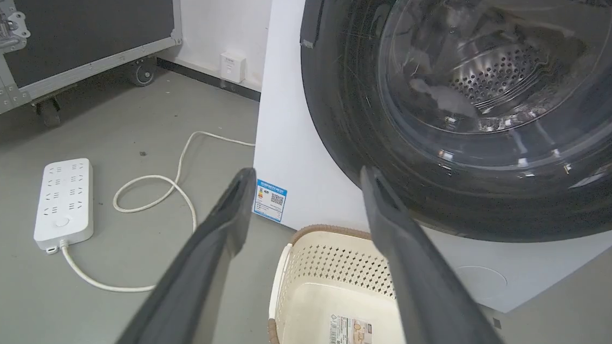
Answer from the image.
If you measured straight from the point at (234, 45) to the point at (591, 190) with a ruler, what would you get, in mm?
1068
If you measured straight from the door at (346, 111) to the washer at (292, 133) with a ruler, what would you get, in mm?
122
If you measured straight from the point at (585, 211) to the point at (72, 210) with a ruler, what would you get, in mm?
879
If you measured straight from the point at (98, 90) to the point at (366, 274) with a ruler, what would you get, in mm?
1116
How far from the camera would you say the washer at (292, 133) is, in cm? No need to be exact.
46
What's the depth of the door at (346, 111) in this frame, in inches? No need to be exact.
14
